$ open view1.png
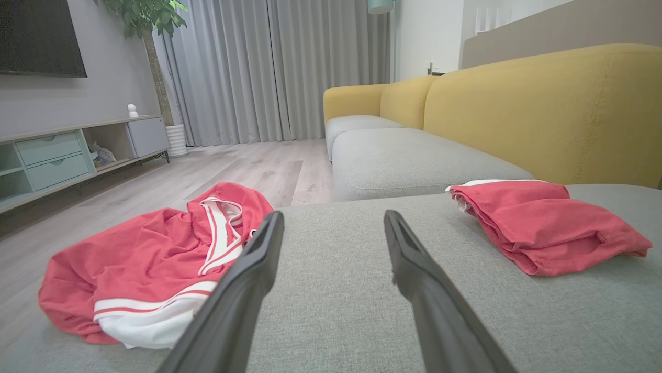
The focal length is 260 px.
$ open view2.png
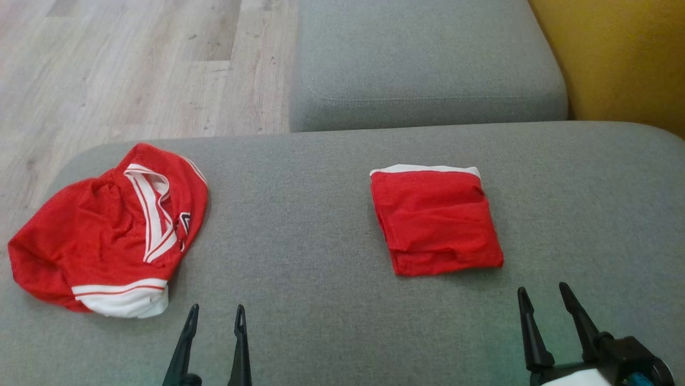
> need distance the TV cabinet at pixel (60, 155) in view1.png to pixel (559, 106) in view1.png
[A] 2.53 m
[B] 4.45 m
A
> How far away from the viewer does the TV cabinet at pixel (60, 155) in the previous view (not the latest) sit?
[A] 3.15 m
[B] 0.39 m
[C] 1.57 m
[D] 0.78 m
C
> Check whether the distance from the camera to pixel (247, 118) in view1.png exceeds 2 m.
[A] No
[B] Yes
B
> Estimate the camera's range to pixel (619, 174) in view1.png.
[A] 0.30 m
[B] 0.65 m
B
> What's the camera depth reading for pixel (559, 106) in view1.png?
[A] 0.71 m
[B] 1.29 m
A
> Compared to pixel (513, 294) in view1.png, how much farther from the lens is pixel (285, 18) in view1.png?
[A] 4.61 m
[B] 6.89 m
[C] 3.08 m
C
